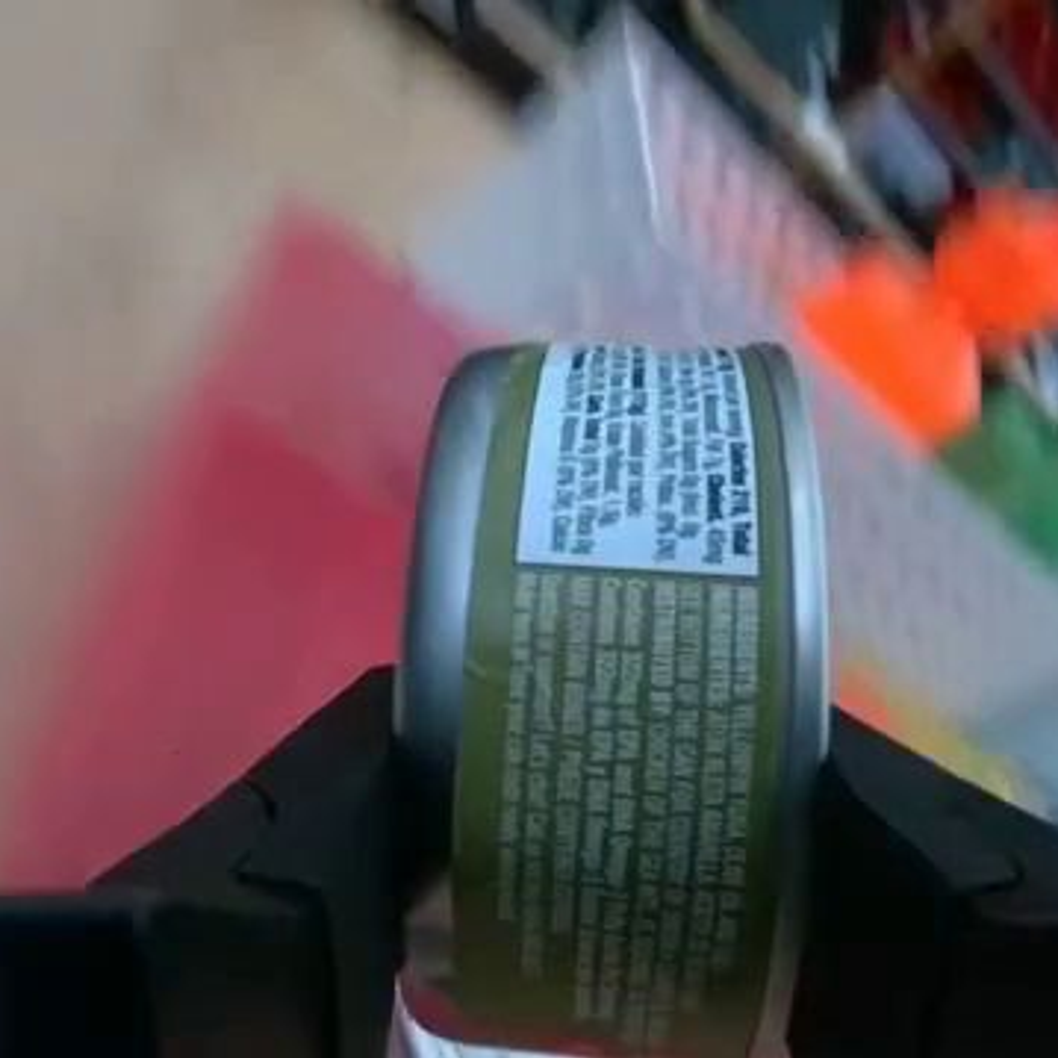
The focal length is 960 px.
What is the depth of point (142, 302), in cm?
29.4
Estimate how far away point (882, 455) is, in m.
0.314
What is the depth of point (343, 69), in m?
0.485
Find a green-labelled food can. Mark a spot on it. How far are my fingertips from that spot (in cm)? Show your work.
Where the fingertips would meet: pixel (560, 697), depth ≈ 10.9 cm
Green-labelled food can: pixel (617, 649), depth ≈ 7.9 cm
Forward = object depth - fingertip depth = 7.9 - 10.9 = -3.0 cm
Right of the fingertips ≈ 0.2 cm
Down from the fingertips ≈ -0.9 cm
Distance = √(forward² + right² + down²) = √((-3.0)² + 0.2² + (-0.9)²) = 3.1 cm
